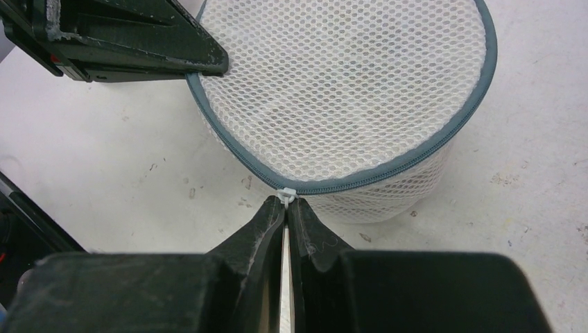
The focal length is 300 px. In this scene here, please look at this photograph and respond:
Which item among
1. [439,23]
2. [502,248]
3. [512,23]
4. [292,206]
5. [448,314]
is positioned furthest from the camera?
[512,23]

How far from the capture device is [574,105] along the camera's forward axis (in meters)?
0.25

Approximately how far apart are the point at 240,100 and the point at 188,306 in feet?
0.45

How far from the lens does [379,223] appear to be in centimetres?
25.5

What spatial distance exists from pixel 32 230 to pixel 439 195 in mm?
419

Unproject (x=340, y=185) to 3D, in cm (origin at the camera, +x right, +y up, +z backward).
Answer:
(2.1, -0.8, -13.1)

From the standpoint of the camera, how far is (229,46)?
0.17 metres

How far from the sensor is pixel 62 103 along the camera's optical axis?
0.40 metres

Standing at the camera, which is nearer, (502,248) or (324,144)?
(324,144)

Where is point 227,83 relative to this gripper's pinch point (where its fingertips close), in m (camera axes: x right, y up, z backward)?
(-0.032, 0.063, -0.016)

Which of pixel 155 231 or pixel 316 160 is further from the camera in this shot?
pixel 155 231

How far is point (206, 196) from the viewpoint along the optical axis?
0.987 ft

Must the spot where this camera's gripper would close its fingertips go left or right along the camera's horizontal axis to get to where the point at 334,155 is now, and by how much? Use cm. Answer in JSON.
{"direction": "right", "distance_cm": 2.2}

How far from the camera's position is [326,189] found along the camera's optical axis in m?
0.13

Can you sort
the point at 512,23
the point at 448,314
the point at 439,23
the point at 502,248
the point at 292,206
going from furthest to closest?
the point at 512,23
the point at 502,248
the point at 439,23
the point at 292,206
the point at 448,314

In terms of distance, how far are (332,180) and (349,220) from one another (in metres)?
0.13

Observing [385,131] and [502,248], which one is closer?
[385,131]

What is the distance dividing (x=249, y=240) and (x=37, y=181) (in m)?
0.40

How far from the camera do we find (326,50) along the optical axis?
0.16m

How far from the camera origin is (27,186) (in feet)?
1.19

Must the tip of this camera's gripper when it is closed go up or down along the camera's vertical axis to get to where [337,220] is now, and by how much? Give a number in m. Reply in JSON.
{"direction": "down", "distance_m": 0.028}

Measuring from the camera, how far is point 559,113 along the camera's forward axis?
0.824 ft

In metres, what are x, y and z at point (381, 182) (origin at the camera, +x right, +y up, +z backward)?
(0.042, -0.008, -0.143)

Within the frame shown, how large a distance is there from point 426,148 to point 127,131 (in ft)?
1.12

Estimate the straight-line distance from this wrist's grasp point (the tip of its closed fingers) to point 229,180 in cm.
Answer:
16.3

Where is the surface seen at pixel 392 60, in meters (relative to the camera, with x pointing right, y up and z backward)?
(0.051, 0.053, -0.151)

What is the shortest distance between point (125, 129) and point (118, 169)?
51 millimetres
